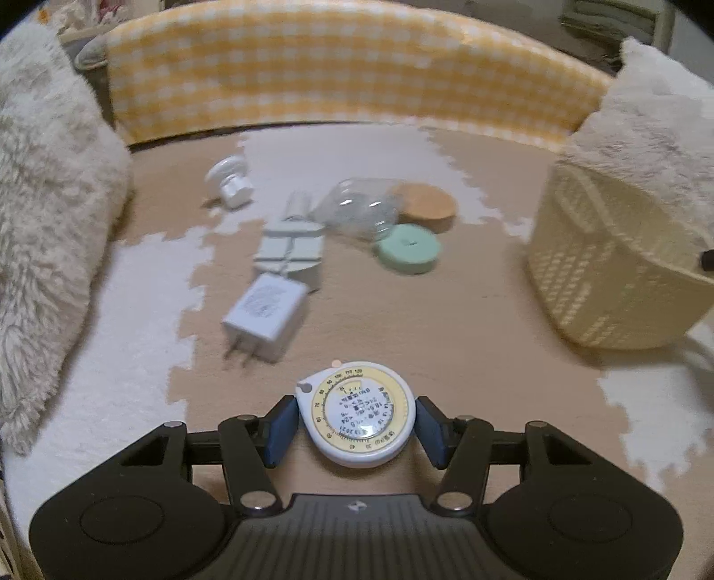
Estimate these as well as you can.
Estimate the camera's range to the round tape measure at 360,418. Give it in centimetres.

14.2 centimetres.

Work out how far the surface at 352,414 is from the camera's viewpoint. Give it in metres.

0.143 metres.

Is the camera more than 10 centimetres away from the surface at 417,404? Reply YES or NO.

YES.

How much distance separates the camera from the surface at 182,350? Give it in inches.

7.7 inches.

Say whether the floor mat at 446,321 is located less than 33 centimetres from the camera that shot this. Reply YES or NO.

YES.

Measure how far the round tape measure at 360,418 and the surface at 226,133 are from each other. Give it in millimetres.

507 millimetres.

